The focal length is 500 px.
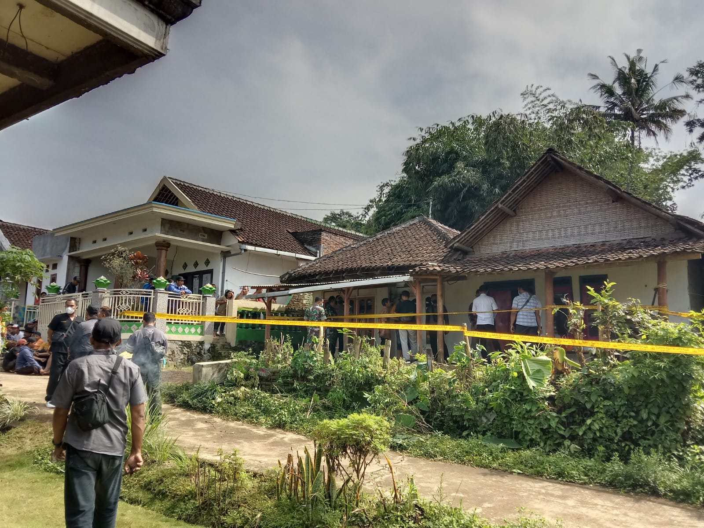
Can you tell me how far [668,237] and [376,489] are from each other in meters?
8.90

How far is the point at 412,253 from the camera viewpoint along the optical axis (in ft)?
45.8

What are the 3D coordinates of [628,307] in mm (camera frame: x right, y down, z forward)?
(3721, 582, 6750)

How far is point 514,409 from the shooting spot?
21.1 feet

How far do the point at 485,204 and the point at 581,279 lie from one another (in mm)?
11830

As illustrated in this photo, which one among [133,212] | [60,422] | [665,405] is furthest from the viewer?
[133,212]

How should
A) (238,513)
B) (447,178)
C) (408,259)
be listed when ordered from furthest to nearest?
1. (447,178)
2. (408,259)
3. (238,513)

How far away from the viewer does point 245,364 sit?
30.7ft

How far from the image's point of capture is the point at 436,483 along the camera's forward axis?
202 inches

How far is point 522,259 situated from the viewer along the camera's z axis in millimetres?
11523

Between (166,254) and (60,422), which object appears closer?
(60,422)

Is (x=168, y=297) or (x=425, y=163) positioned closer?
(x=168, y=297)

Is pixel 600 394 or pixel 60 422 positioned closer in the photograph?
pixel 60 422

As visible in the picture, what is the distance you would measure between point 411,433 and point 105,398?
460 cm

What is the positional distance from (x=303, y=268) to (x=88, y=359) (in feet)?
41.3

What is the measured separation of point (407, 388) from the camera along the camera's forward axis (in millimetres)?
7535

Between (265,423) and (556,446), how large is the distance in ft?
13.7

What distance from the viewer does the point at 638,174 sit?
1016 inches

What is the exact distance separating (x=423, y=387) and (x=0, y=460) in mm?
5484

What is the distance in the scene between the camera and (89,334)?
7477 mm

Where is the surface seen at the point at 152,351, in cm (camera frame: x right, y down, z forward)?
(-288, 126, 723)

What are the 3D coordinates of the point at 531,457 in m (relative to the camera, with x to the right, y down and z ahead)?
(2.07, 2.23, 5.78)

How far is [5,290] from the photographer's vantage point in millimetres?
10500
